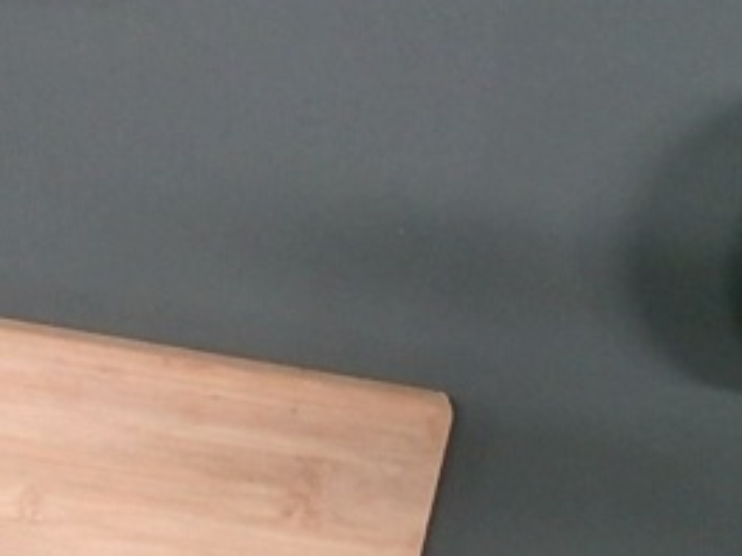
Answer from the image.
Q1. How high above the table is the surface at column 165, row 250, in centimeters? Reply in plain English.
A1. The surface at column 165, row 250 is 0.0 cm above the table.

